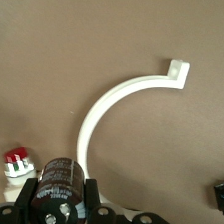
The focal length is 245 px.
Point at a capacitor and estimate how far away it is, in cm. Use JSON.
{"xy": [57, 194], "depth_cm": 12.1}
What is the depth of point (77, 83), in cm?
24.6
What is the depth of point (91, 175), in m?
0.264
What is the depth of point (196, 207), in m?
0.278
